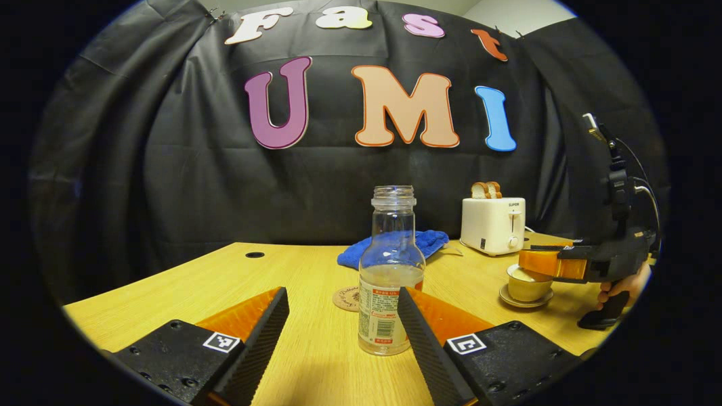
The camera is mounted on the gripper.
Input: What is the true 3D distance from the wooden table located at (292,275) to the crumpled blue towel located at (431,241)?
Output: 338 millimeters
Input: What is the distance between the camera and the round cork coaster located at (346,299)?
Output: 307 millimeters
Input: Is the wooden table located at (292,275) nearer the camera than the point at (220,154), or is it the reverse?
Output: the wooden table located at (292,275)
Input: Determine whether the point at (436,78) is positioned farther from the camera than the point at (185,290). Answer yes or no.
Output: yes
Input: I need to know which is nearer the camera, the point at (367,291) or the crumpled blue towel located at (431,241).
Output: the point at (367,291)
